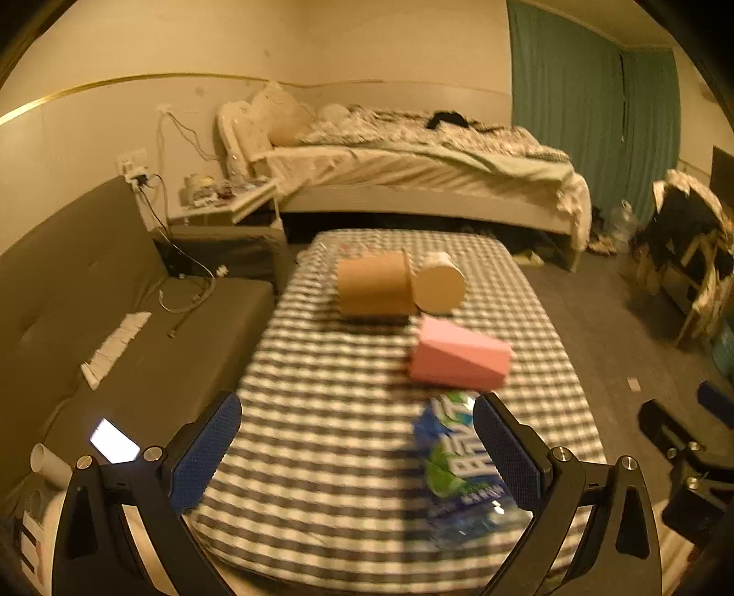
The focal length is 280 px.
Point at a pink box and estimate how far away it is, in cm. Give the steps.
Pixel: (457, 356)
Edges: (455, 387), (469, 330)
Span in the image = √((469 − 455)² + (387 − 330)²) = 59 px
Actual span ≈ 5.6 cm
Distance from the camera = focal length × actual span ÷ span in the image = 280 × 5.6 ÷ 59 = 26.6 cm
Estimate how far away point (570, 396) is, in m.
0.245
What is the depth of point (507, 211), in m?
1.285
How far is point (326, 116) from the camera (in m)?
1.642
